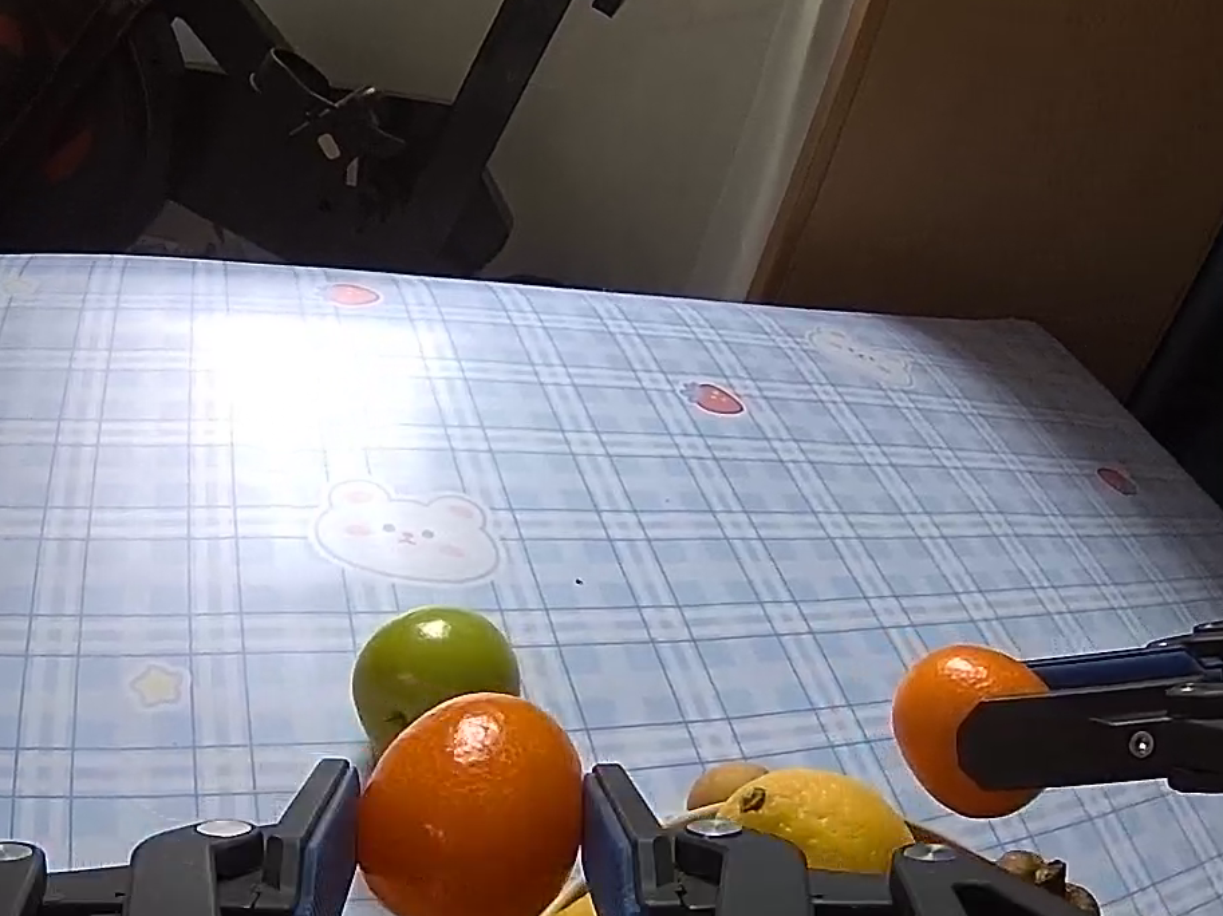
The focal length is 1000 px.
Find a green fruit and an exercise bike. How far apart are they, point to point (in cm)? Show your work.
Green fruit: at (429, 658), depth ≈ 26.1 cm
Exercise bike: at (94, 126), depth ≈ 106.4 cm
Difference in the image plane ≈ 69.8 cm
Depth difference = 106.4 - 26.1 = 80.3 cm
Straight-line distance = √(difference in the image plane² + depth difference²) = √(69.8² + 80.3²) = 106.4 cm
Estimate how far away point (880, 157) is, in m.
0.627
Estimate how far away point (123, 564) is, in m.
0.319
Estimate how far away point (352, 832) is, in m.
0.139
